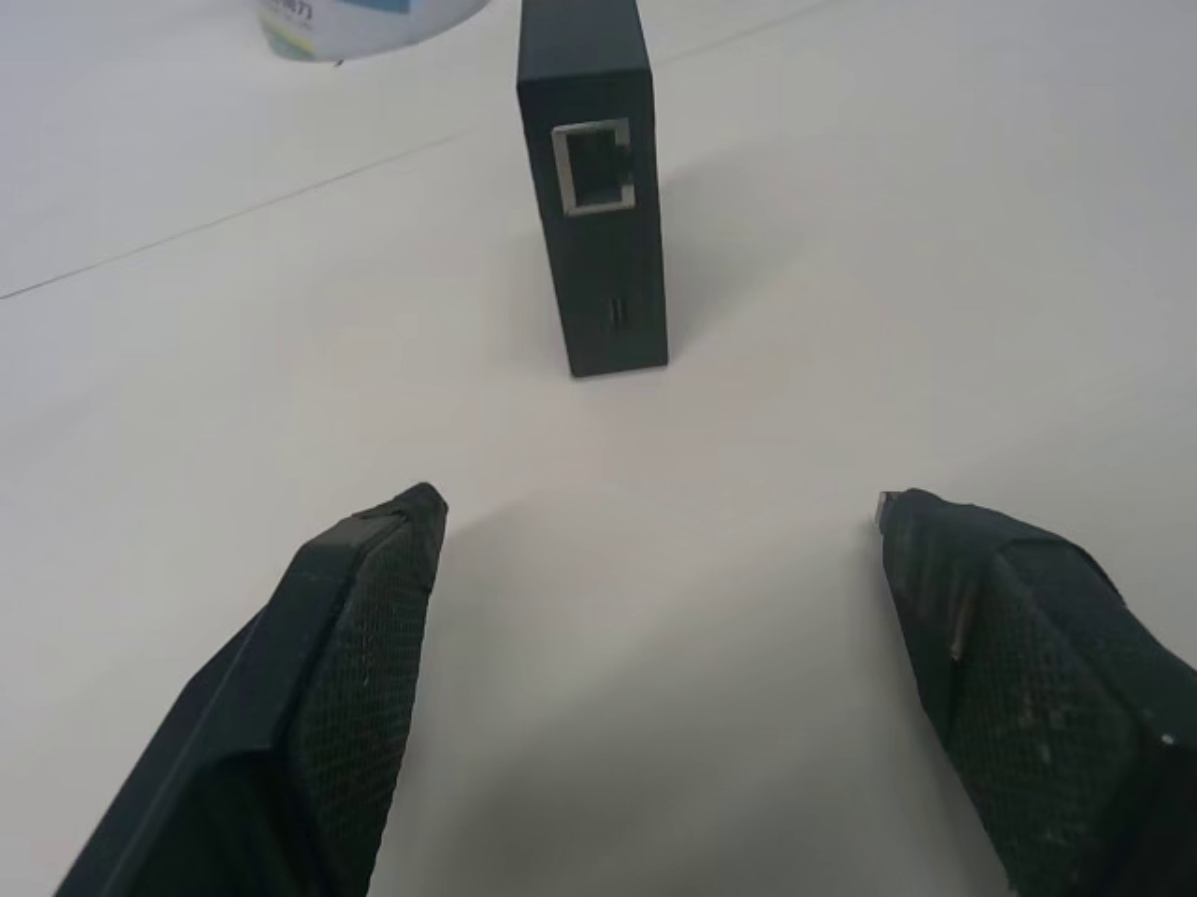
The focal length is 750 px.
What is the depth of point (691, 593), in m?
0.104
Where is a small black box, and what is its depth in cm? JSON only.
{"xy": [584, 56], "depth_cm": 10.1}
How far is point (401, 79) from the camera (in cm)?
24.1
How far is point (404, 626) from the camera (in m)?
0.085
